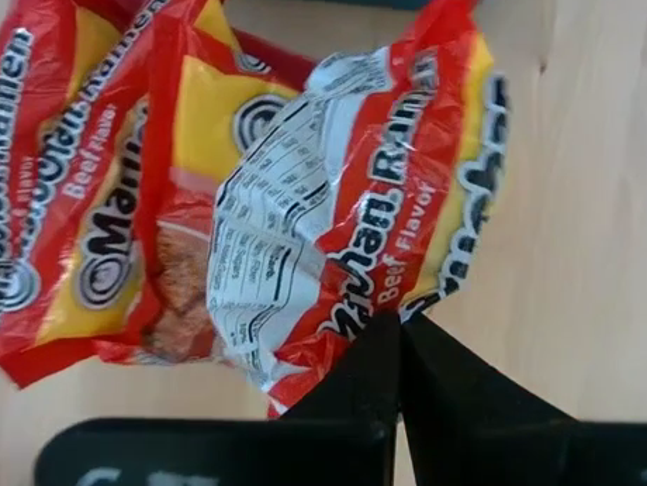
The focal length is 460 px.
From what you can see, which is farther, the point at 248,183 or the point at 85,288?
the point at 85,288

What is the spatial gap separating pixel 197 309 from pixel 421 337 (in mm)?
94

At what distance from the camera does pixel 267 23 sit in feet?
0.771

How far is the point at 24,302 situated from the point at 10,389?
0.166 m

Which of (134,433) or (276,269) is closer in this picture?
(134,433)

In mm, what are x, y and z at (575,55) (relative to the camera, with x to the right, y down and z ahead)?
(130, -97, 226)

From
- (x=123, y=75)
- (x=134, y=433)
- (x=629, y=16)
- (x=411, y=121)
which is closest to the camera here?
(x=134, y=433)

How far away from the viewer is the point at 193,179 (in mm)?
139

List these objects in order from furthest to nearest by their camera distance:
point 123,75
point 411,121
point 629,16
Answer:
point 629,16 > point 123,75 > point 411,121

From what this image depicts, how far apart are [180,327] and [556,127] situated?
20.5cm

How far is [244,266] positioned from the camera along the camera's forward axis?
0.377ft

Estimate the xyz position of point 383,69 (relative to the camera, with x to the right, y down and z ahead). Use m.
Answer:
(0.014, -0.040, 0.105)

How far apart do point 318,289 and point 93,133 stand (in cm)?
9.2

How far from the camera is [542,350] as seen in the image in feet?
0.802

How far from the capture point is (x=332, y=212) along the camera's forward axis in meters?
0.103

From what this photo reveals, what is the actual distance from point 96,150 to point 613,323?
0.854ft

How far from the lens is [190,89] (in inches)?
5.24

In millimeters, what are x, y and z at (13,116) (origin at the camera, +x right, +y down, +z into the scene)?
(-89, -37, 136)

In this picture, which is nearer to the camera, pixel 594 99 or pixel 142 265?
pixel 142 265

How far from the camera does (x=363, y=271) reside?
0.100 m

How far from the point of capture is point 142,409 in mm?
264

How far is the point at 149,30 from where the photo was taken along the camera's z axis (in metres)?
0.141

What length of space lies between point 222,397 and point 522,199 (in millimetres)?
198
